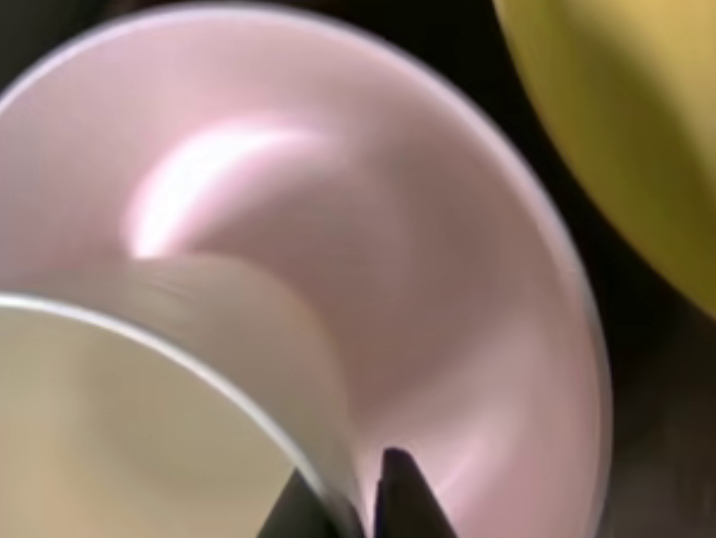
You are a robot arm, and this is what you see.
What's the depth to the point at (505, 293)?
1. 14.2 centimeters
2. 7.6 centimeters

1

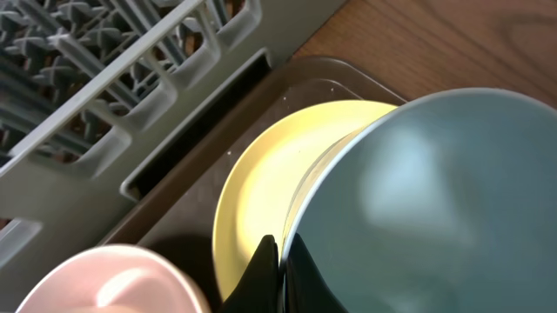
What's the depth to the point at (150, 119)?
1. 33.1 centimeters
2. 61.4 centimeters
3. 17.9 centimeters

3

